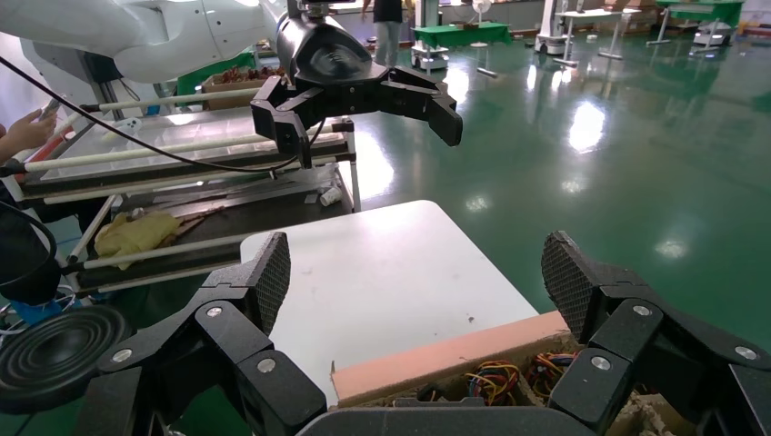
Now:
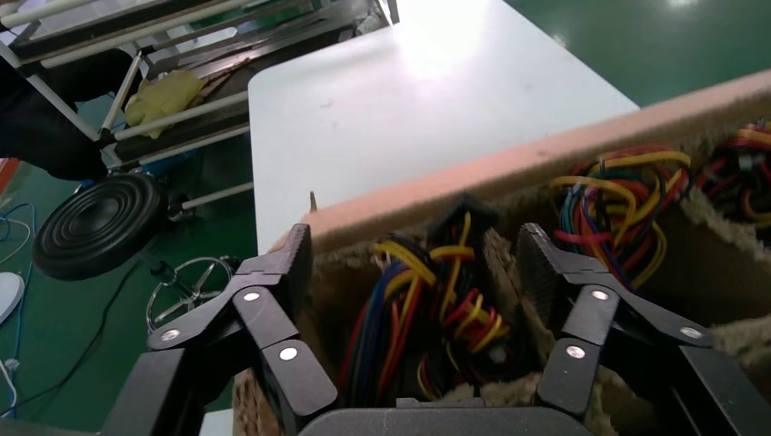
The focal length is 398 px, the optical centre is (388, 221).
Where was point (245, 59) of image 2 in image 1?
[220, 206]
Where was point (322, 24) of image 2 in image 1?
[291, 186]
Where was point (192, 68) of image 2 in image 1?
[167, 207]
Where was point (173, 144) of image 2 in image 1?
[138, 277]
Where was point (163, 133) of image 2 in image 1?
[131, 265]
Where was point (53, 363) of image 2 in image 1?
out of view
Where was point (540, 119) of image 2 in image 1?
[463, 302]
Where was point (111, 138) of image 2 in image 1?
[79, 266]
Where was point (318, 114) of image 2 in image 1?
[300, 279]
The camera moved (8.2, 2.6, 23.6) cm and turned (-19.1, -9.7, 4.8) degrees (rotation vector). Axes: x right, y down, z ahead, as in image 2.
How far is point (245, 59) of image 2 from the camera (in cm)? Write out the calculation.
In image 1: (220, 206)
Lens distortion: small
With the camera's turn undone = (220, 206) rotated by (19.1, 9.7, -4.8) degrees = (281, 83)
Shift in x = 281 - 245 = 36 px
Pixels from centre = 281 - 388 = -107 px
Depth = (focal length * move right - pixels from centre * move ahead) / shift = (398 * 8.2 - (-107) * 23.6) / 36 = (3263.6 - (-2525.2)) / 36 = 5788.8 / 36 = 160.8 cm
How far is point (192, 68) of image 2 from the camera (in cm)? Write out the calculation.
In image 1: (167, 207)
Lens distortion: small
With the camera's turn undone = (167, 207) rotated by (19.1, 9.7, -4.8) degrees = (233, 90)
Shift in x = 233 - 192 = 41 px
Pixels from centre = 233 - 388 = -155 px
Depth = (focal length * move right - pixels from centre * move ahead) / shift = (398 * 8.2 - (-155) * 23.6) / 41 = (3263.6 - (-3658)) / 41 = 6921.6 / 41 = 168.8 cm
